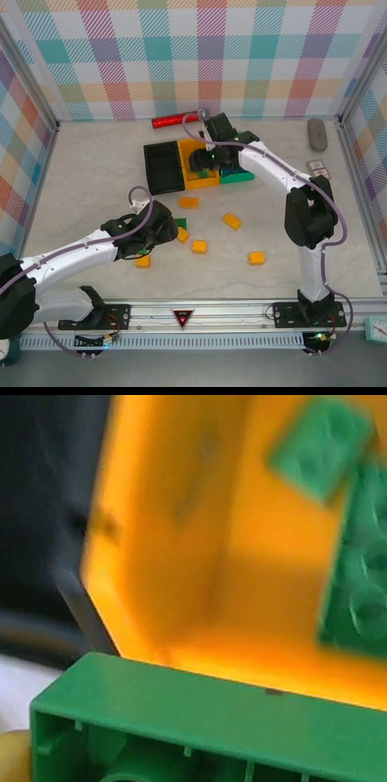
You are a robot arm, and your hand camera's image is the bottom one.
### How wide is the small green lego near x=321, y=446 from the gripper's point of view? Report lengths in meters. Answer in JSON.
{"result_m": 0.026}

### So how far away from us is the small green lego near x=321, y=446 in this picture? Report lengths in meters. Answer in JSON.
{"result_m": 0.191}

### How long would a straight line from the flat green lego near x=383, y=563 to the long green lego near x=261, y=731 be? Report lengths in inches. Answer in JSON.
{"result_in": 4.6}

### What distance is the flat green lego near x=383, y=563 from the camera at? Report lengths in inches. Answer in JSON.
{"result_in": 7.4}

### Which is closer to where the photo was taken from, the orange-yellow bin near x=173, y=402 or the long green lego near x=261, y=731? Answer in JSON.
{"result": "long green lego"}

